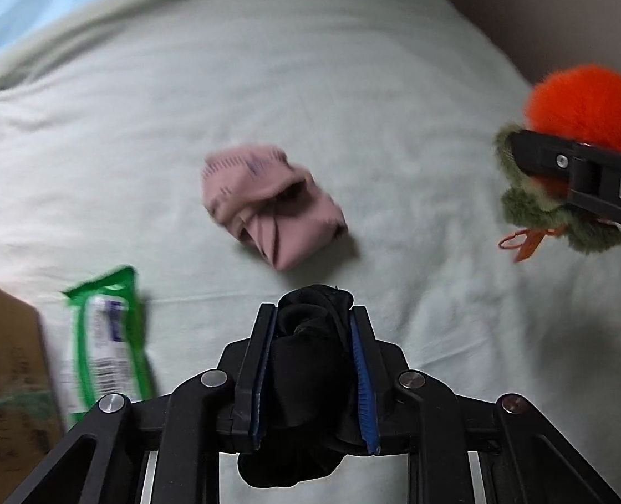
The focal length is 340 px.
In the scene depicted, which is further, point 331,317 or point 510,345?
point 510,345

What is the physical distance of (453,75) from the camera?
1.010ft

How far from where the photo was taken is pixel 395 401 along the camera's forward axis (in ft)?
0.24

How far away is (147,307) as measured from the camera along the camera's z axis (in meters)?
0.21

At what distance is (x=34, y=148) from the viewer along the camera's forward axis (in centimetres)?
27.2

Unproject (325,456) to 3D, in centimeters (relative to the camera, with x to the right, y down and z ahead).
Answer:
(0.4, 5.7, 8.3)

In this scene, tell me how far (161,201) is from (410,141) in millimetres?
205

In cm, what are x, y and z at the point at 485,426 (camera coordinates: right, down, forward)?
(3.9, 4.0, 6.3)

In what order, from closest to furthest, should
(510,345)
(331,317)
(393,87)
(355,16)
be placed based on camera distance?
(331,317) → (510,345) → (393,87) → (355,16)

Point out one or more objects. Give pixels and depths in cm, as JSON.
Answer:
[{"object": "green packet", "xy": [108, 334], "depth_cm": 18.3}, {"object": "pink sock", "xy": [268, 205], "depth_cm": 20.9}, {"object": "black sock", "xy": [308, 389], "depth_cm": 8.2}, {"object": "bed", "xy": [258, 57], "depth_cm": 31.4}]

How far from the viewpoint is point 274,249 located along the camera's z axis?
7.93 inches

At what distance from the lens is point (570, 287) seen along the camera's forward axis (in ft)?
0.69

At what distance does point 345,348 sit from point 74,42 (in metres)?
0.53

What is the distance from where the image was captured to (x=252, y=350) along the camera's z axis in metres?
0.09

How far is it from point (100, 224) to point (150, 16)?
0.33 meters

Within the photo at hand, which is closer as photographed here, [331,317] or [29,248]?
[331,317]

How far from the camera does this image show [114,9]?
0.34 meters
